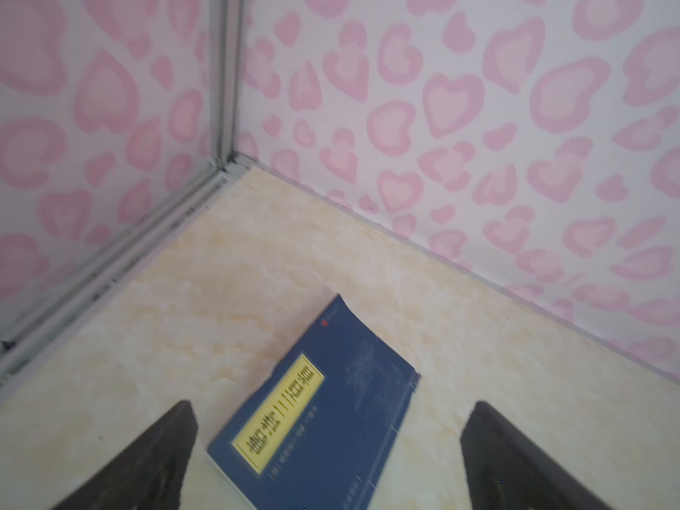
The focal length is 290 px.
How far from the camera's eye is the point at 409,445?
0.925 ft

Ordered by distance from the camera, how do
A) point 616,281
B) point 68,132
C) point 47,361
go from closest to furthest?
point 47,361 < point 68,132 < point 616,281

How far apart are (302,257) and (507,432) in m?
0.318

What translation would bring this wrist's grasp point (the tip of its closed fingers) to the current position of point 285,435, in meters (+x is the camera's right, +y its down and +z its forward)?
(-0.042, 0.091, 0.144)

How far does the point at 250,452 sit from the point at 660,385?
617 millimetres

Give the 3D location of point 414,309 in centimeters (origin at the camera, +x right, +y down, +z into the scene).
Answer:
(9.9, 6.8, 38.9)

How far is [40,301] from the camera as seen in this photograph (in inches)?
11.22

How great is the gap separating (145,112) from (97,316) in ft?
0.722

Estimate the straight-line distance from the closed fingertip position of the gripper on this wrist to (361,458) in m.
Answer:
0.197

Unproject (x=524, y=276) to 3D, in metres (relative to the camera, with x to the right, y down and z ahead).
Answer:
(0.305, 0.034, 0.484)

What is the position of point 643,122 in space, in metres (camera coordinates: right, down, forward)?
(0.334, -0.137, 0.325)

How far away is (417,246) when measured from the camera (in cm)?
49.7

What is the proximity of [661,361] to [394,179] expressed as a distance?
0.544 metres

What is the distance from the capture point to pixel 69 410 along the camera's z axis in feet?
0.700

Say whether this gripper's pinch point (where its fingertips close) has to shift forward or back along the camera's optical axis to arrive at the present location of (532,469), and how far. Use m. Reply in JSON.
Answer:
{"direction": "back", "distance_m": 0.027}

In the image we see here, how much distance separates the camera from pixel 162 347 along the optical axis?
0.854 ft

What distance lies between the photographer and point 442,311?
0.403 m

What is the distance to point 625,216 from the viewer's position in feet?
1.267

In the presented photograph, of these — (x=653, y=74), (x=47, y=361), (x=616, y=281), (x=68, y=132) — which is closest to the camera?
(x=47, y=361)

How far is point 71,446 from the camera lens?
0.662ft

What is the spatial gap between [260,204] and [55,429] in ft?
0.978

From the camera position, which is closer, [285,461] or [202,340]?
[285,461]

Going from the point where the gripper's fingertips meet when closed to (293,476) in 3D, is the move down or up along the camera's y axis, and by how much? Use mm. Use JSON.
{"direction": "down", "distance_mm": 113}

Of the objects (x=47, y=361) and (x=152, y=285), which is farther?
(x=152, y=285)

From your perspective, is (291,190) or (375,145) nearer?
(375,145)

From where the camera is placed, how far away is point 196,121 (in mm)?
415

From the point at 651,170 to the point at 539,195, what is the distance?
0.109 m
